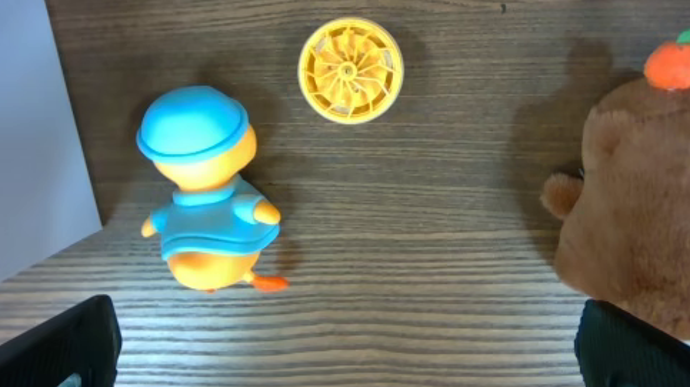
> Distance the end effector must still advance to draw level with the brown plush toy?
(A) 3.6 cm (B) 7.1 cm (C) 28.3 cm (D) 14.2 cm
B
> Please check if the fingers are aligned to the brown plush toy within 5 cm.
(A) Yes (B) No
B
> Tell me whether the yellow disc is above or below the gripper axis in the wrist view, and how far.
up: 1.7 cm
